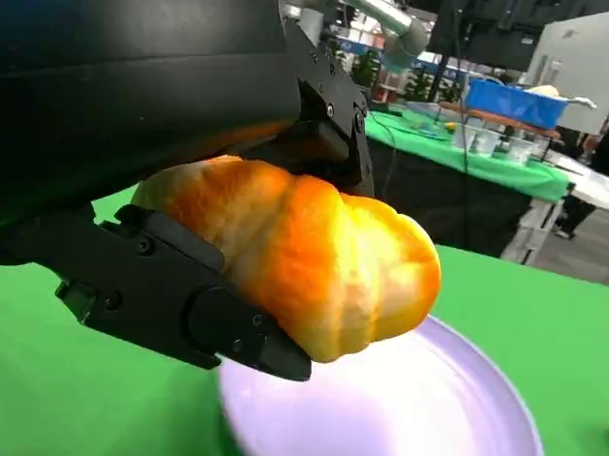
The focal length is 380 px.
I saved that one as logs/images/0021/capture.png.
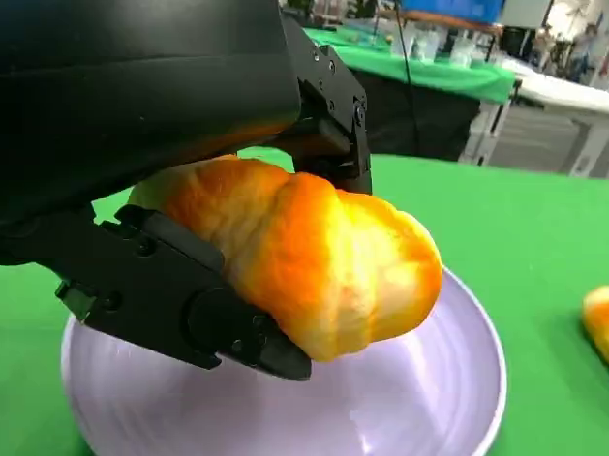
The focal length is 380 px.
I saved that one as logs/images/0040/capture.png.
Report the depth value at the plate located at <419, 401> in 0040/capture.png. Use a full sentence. Judging by eye, the plate located at <419, 401> in 0040/capture.png is 17.1 cm from the camera.
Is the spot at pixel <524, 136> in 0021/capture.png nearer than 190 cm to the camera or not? yes
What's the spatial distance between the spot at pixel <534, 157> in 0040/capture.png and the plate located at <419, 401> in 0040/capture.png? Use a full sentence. The spot at pixel <534, 157> in 0040/capture.png and the plate located at <419, 401> in 0040/capture.png are 333.9 cm apart.
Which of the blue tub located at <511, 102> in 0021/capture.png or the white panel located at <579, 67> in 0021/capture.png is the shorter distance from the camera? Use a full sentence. Of the white panel located at <579, 67> in 0021/capture.png and the blue tub located at <511, 102> in 0021/capture.png, the one nearer the lens is the blue tub.
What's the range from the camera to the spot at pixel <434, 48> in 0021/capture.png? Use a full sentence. The scene depth at the spot at pixel <434, 48> in 0021/capture.png is 247.0 cm.
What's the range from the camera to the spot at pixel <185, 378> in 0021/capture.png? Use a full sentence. The spot at pixel <185, 378> in 0021/capture.png lies at roughly 23.7 cm from the camera.
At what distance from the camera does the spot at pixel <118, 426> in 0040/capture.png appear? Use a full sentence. The camera sees the spot at pixel <118, 426> in 0040/capture.png at a depth of 13.6 cm.
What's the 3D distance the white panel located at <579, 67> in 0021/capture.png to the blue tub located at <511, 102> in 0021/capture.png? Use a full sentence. The real-world distance between the white panel located at <579, 67> in 0021/capture.png and the blue tub located at <511, 102> in 0021/capture.png is approximately 56.8 cm.
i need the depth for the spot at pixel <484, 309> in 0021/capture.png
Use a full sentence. The camera sees the spot at pixel <484, 309> in 0021/capture.png at a depth of 40.5 cm.
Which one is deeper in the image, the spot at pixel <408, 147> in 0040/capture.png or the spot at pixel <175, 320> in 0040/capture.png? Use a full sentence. For the spot at pixel <175, 320> in 0040/capture.png versus the spot at pixel <408, 147> in 0040/capture.png, the deeper object is the spot at pixel <408, 147> in 0040/capture.png.
